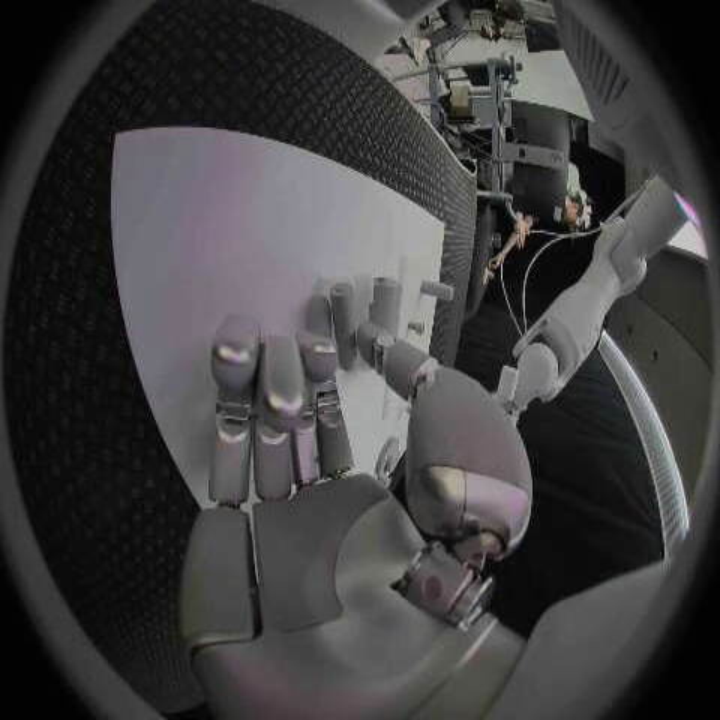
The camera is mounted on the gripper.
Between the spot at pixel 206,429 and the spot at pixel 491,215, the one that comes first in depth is the spot at pixel 206,429.
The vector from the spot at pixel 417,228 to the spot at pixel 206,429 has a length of 10.6 inches.
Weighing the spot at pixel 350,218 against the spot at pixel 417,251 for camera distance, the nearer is the spot at pixel 350,218.
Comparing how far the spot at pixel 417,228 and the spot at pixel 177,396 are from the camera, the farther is the spot at pixel 417,228.
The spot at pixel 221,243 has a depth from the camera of 3.1 inches.
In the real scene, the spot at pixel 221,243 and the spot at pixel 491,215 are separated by 60.1 inches, point to point.
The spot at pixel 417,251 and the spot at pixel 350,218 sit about 5.2 inches from each other.
